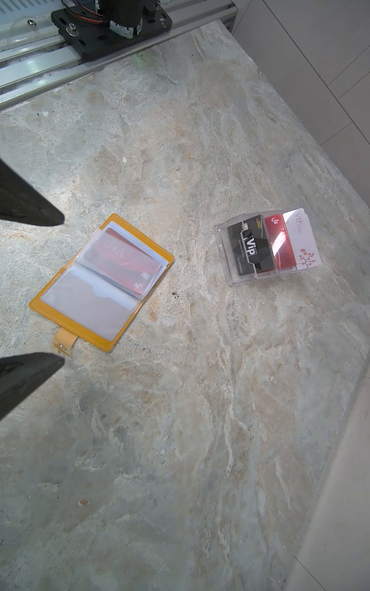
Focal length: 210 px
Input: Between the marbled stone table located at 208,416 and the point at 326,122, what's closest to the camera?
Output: Measured from the camera, the closer of the marbled stone table located at 208,416 and the point at 326,122 is the marbled stone table located at 208,416.
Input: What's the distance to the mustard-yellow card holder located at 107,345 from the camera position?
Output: The depth of the mustard-yellow card holder located at 107,345 is 26.3 cm.
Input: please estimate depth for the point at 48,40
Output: Judging by eye, the point at 48,40 is 30.4 cm from the camera.
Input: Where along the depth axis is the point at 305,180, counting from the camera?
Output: The range from the camera to the point at 305,180 is 46.1 cm.
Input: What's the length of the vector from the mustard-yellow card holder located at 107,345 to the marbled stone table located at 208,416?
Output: The segment joining the mustard-yellow card holder located at 107,345 and the marbled stone table located at 208,416 has a length of 17.4 cm.
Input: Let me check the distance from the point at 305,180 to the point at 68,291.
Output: Measured in 3D, the distance from the point at 305,180 to the point at 68,291 is 50.8 cm.
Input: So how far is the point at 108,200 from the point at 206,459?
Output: A string stretched from the point at 108,200 to the point at 206,459 would measure 38.8 cm.
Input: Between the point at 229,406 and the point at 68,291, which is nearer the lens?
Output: Between the point at 68,291 and the point at 229,406, the one more in the foreground is the point at 68,291.
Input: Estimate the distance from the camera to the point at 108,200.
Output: The photo places the point at 108,200 at a depth of 30.1 cm.
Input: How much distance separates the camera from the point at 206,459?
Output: The distance from the camera to the point at 206,459 is 28.9 cm.
